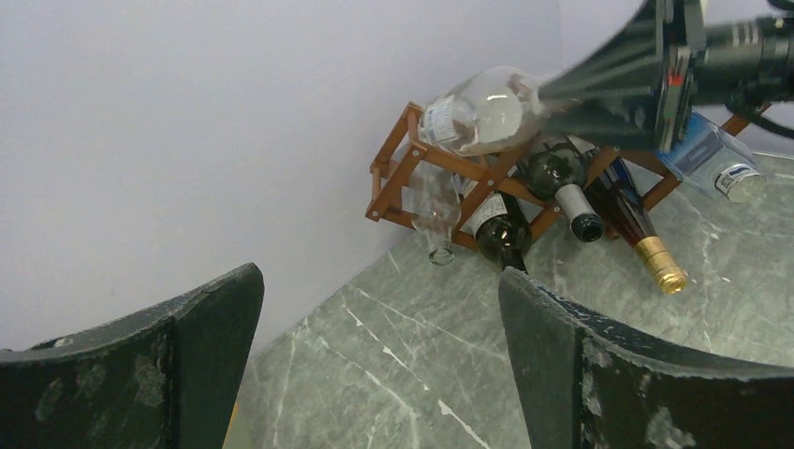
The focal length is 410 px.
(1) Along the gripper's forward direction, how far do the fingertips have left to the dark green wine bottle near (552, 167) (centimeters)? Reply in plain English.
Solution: Along where the gripper points, the separation between its tips and the dark green wine bottle near (552, 167) is 27.1 centimeters.
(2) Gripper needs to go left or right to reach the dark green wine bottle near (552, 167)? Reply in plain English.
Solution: For alignment with the dark green wine bottle near (552, 167), the direction of travel is right.
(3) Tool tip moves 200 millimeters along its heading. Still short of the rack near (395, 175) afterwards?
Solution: Yes
